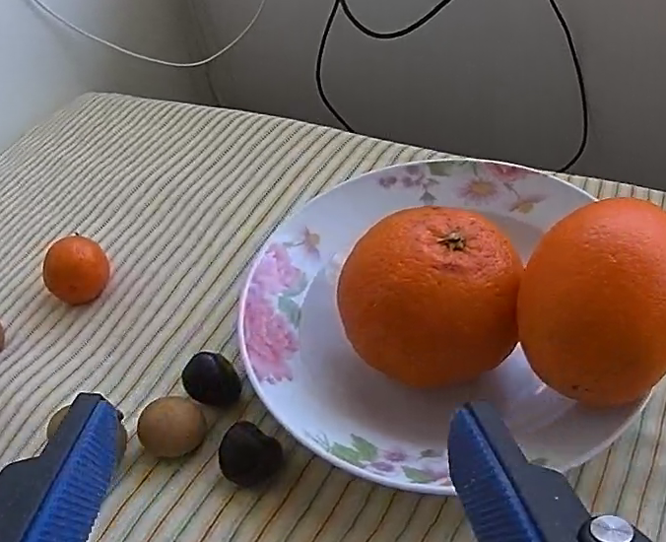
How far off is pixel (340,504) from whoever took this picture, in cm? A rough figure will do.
~21 cm
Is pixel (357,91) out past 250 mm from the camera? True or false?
True
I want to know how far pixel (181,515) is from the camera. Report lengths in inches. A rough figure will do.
~8 in
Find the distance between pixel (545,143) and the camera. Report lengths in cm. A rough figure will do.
~52 cm
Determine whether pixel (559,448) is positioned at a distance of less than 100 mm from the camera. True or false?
False
